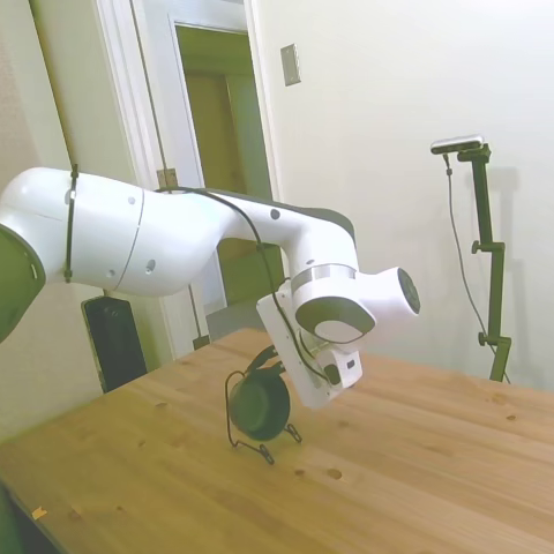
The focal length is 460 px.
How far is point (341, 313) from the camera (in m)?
0.553
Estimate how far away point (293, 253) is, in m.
0.606
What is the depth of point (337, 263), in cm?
57.6
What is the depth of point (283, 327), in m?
0.729
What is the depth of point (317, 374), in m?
0.708
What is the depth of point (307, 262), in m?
0.582
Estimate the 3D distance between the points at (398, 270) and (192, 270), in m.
0.281
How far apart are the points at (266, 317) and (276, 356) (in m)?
0.066
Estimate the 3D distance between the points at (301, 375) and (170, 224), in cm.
37.2
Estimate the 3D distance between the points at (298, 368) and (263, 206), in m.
0.283
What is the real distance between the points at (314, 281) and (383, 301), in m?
0.095
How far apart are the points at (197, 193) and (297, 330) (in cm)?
29.4
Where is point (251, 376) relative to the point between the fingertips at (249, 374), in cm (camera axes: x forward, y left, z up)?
-1.6, -0.4, -0.1
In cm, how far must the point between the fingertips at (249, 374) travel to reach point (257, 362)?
4.3
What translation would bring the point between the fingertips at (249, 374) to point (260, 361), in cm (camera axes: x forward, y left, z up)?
-3.3, -2.2, 2.9
